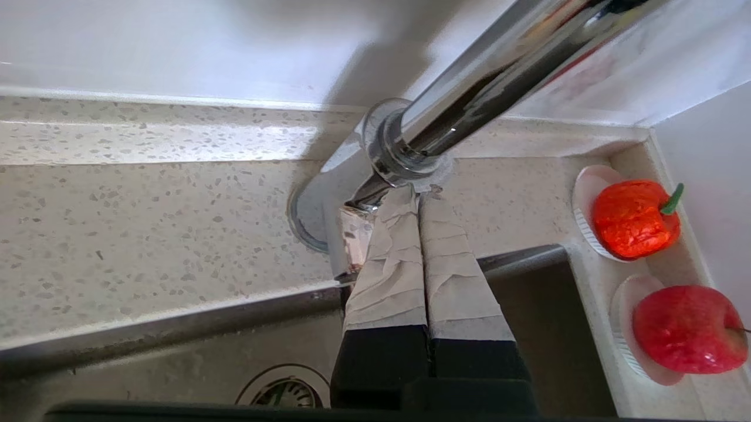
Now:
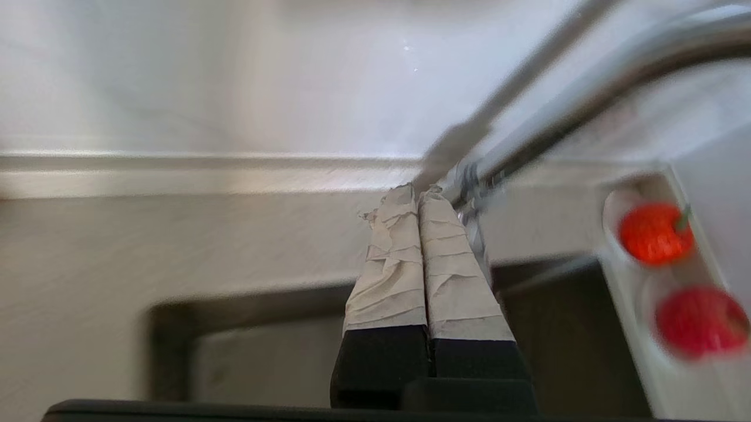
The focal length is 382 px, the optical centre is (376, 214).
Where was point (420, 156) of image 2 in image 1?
[316, 104]
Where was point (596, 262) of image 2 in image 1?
[564, 258]
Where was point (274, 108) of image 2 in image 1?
out of view
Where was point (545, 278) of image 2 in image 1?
[498, 273]
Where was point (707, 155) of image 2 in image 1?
[696, 121]
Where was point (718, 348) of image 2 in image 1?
[711, 364]
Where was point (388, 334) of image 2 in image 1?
on the gripper
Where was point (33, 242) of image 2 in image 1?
out of view
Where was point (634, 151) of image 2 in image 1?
[618, 111]
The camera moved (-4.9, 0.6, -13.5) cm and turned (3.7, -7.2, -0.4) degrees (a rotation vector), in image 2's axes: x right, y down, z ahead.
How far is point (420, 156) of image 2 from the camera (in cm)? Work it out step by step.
Match in image 1: (316, 104)
Lens distortion: small
Corrected for the turn = (316, 104) rotated by (-3.7, 7.2, 0.4) degrees = (366, 131)
Disparity in x = 366 - 420 = -54 px
Pixels from centre = 366 - 376 = -10 px
Depth = (focal length * move right - pixels from centre * move ahead) / disparity = (382 * (-4.9) - (-10) * (-13.5)) / (-54) = (-1871.8 - 135) / (-54) = -2006.8 / (-54) = 37.2 cm
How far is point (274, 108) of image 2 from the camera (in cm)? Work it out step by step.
Match in image 1: out of view, so can't triangulate
Depth: about 27.2 cm
